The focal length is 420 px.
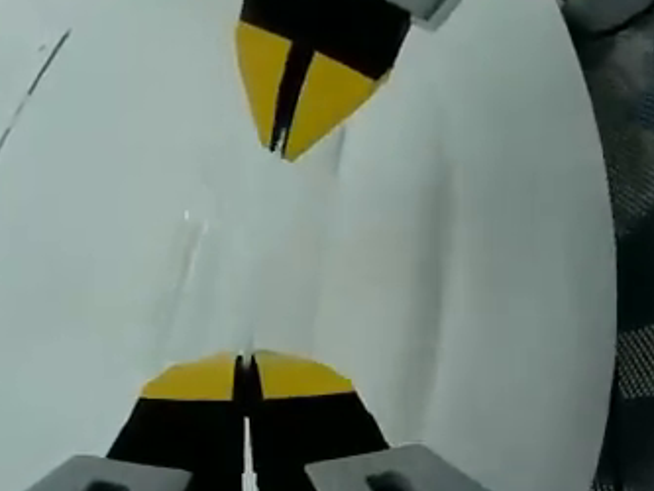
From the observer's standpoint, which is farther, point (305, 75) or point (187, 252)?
point (187, 252)

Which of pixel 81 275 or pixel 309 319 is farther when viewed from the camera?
pixel 81 275

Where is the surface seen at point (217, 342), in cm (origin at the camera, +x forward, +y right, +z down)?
(23.2, -6.1, 5.8)

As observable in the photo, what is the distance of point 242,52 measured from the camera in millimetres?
126

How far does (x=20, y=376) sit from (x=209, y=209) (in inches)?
7.91

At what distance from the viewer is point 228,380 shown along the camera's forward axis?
0.315 ft

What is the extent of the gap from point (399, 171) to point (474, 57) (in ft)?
0.358

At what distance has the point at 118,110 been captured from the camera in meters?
0.333

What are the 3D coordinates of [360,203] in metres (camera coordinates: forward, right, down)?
(0.246, 0.020, -0.024)

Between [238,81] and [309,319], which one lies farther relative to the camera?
[238,81]

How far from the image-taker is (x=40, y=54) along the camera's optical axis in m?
0.428

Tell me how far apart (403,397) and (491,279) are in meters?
0.075

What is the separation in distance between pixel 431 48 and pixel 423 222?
0.139 m

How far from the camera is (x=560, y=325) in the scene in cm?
19.2

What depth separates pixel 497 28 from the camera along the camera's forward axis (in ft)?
0.888

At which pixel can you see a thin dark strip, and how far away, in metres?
[50,59], 0.412 metres

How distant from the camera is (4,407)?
0.237 metres

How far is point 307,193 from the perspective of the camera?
0.256 m

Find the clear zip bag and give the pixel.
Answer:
[203, 252]
